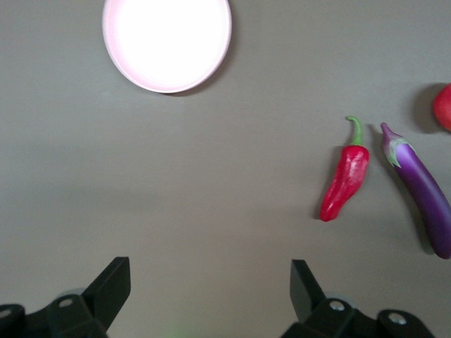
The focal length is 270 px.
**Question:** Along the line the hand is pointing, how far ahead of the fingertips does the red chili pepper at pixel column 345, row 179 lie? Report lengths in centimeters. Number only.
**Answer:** 26.6

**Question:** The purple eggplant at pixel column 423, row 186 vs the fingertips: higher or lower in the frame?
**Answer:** Higher.

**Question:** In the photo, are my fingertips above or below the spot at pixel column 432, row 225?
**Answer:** Below.

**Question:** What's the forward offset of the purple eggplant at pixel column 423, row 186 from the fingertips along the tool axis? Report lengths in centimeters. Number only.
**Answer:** 25.7

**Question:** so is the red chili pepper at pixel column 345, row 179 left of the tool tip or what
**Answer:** No.

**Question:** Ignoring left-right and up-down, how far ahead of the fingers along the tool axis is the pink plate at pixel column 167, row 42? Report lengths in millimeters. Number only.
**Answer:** 292

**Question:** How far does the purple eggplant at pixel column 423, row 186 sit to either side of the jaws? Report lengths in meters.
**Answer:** 0.311 right

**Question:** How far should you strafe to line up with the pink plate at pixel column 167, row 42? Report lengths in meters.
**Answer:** 0.087 left

